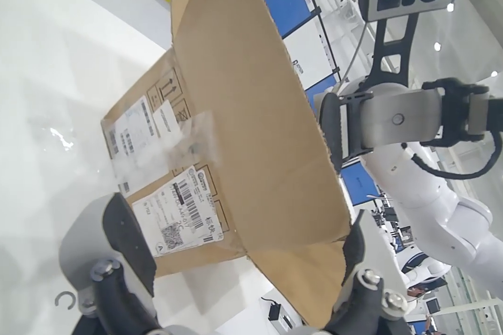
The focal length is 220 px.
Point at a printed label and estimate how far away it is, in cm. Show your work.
Position in the image: (176, 218)
Edges: (167, 183), (186, 249)
Apparent span = sqrt((186 - 167)^2 + (249 - 183)^2) = 69 px
True span: about 7.7 cm
Depth = focal length * true span / apparent span = 220 * 7.7 / 69 = 24.6 cm
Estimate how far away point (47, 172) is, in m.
0.24
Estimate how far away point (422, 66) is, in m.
4.90
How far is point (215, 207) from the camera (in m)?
0.22
